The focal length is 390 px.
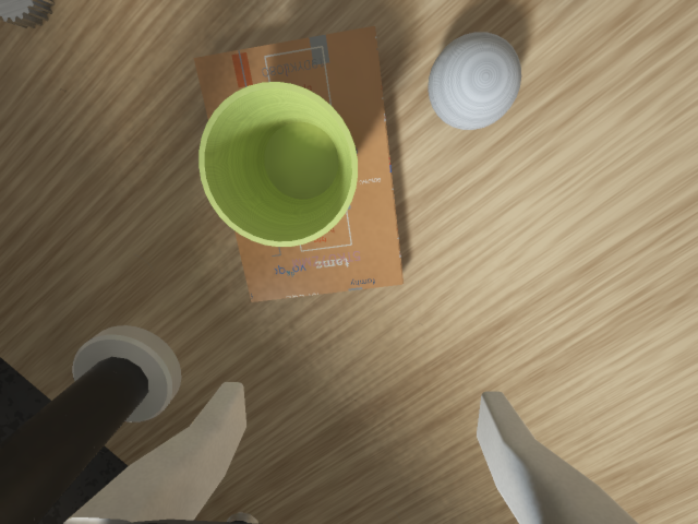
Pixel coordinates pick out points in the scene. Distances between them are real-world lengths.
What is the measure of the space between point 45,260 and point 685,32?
1.683 feet

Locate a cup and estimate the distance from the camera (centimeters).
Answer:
(278,164), 27.3 centimeters

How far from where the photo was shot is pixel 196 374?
36.0 centimetres

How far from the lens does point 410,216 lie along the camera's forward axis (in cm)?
30.6

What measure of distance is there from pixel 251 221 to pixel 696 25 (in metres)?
0.318

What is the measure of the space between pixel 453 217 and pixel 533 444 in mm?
235

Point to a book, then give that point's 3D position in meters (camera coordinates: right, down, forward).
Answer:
[372,207], at (0.017, -0.039, 0.283)

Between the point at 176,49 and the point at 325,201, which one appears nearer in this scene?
the point at 325,201

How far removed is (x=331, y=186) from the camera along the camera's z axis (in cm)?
27.3

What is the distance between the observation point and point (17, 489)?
216mm

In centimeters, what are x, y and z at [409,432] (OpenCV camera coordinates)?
(5.7, 16.1, 36.8)

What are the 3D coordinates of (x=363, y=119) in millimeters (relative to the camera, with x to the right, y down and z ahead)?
(10, -97, 266)

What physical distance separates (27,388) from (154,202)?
0.958ft

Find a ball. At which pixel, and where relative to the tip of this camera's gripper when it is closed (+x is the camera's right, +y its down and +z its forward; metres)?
[474, 81], offset (0.069, -0.146, 0.116)

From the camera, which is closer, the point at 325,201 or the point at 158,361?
the point at 325,201

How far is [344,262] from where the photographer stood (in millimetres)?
297

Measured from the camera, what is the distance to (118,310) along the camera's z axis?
0.344 m

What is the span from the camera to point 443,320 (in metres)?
0.331

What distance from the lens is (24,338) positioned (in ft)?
1.171
